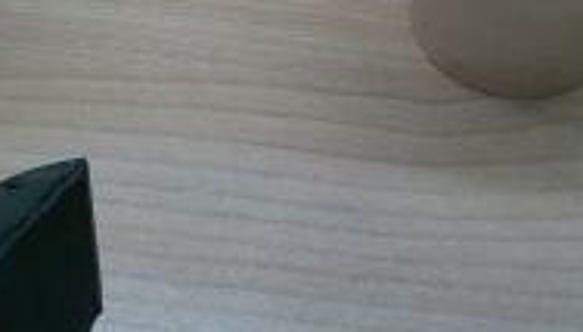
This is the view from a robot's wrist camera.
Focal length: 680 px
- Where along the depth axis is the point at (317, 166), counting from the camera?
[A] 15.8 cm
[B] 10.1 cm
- A
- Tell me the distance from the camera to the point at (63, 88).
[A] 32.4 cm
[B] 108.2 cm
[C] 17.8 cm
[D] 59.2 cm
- C
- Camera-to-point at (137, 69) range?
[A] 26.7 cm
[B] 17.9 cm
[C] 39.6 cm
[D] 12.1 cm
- B
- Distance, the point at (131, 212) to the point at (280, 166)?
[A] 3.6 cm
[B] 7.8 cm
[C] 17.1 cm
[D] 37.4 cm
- A
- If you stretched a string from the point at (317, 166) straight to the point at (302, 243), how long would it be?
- 2.0 cm
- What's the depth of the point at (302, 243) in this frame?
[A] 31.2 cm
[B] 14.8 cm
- B
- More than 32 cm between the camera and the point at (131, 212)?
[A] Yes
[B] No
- B
